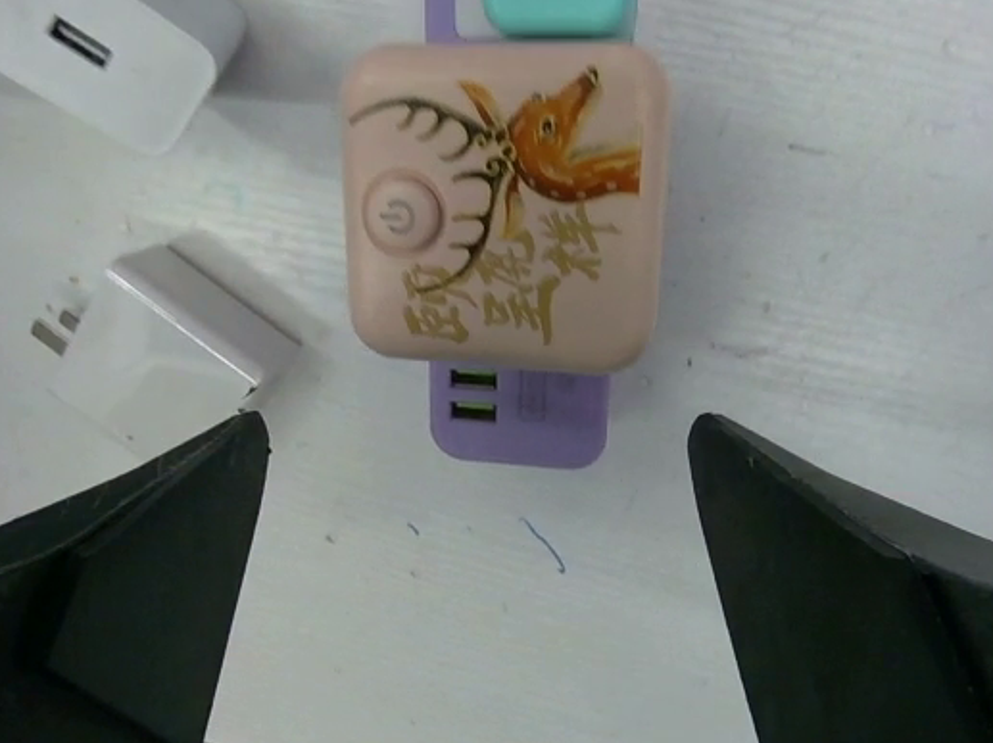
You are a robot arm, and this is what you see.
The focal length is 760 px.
**Judging by depth from the camera, is the pink plug located at x=504, y=206 closer or farther than the purple socket strip located at x=517, y=417?**
closer

**In this photo, is the purple socket strip located at x=517, y=417 on the right or the left side of the gripper?**
right

**For reaching the purple socket strip located at x=517, y=417, does the pink plug located at x=504, y=206 go up or down in the picture?**
down

